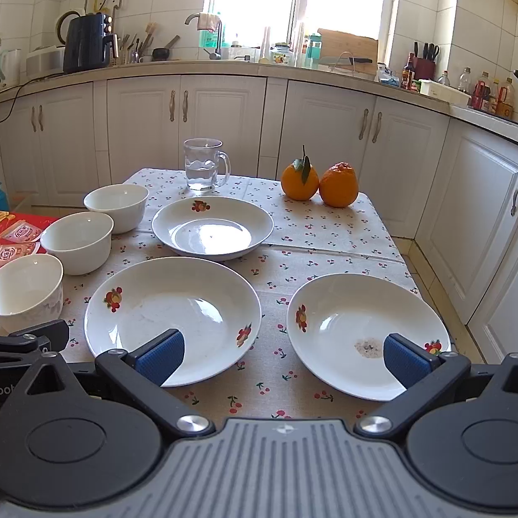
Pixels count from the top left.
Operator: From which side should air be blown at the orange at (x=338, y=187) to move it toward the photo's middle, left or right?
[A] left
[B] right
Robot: B
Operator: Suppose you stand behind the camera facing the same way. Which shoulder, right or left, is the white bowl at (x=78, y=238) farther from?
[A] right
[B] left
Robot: A
